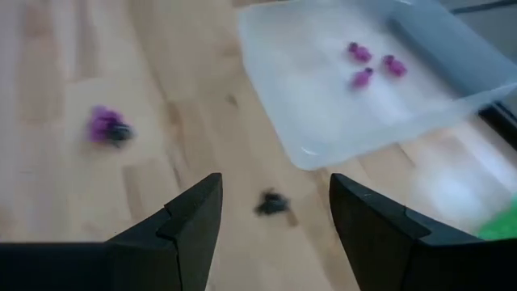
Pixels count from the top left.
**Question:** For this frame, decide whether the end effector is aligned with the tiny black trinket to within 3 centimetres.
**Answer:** no

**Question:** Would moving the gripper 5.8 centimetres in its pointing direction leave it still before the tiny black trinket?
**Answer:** yes

